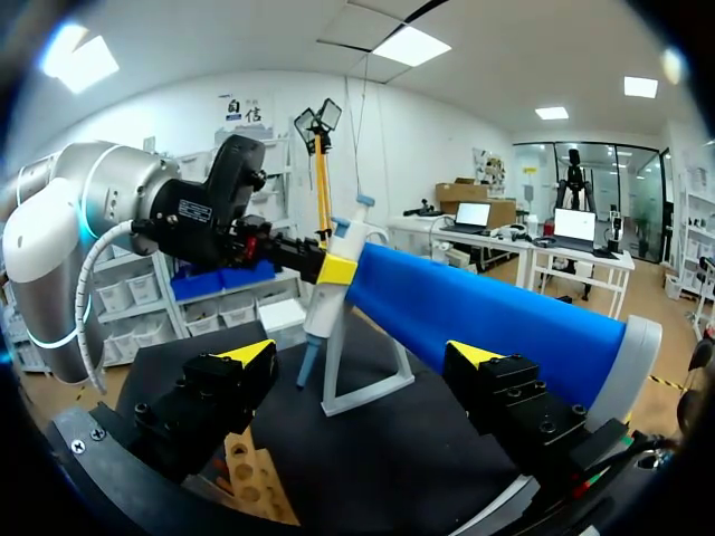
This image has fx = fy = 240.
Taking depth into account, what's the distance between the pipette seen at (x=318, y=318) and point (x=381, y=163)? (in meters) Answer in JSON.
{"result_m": 2.7}
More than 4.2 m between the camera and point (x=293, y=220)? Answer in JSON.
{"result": false}
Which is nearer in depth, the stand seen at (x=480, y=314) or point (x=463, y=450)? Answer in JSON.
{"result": "stand seen at (x=480, y=314)"}
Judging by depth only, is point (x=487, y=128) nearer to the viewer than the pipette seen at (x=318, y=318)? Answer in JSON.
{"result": false}
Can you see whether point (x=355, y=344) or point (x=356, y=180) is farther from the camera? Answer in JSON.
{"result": "point (x=356, y=180)"}
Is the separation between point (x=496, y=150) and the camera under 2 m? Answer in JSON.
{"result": false}
